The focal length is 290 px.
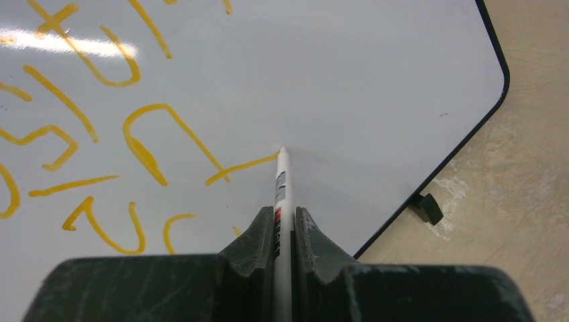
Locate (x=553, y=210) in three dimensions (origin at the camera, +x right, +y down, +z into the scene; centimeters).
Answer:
(23.8, 4.2, 26.1)

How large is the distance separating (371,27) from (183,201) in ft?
0.55

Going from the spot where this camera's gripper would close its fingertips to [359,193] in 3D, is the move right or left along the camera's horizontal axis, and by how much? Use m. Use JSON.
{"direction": "right", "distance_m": 0.057}

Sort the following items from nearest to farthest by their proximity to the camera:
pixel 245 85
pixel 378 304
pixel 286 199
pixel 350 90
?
pixel 378 304 → pixel 286 199 → pixel 245 85 → pixel 350 90

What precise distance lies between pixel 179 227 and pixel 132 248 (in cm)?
3.1

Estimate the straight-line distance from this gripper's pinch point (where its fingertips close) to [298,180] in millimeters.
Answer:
66

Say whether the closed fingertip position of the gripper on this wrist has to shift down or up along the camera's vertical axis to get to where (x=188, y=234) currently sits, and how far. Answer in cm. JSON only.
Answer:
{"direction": "down", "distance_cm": 2.1}

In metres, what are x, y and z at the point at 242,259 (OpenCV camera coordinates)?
(-0.013, 0.026, 0.079)

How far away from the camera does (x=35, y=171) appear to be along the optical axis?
5.96 inches

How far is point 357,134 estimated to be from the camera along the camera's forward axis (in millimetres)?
213

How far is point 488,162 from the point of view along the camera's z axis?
27.5 cm

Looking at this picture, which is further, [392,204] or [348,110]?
[392,204]

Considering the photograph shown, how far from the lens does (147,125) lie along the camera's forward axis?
16.5 centimetres

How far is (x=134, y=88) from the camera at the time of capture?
0.16 meters

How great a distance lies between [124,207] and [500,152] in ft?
1.05

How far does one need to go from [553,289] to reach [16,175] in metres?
0.40

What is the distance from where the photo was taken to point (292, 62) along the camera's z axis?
0.591 feet

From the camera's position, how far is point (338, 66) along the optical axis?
0.19 m

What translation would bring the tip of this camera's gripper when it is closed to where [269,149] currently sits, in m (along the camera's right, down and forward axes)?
(-0.012, -0.037, 0.047)

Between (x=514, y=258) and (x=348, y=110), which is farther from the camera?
(x=514, y=258)

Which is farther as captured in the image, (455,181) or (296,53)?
(455,181)

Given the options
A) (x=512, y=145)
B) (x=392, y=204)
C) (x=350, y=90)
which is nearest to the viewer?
(x=350, y=90)

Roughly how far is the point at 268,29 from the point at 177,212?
12.7 centimetres

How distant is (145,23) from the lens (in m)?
0.15

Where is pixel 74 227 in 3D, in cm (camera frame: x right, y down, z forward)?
(-12.5, 3.7, 16.8)

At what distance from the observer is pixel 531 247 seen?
0.848 ft

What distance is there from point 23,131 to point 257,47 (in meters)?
0.13
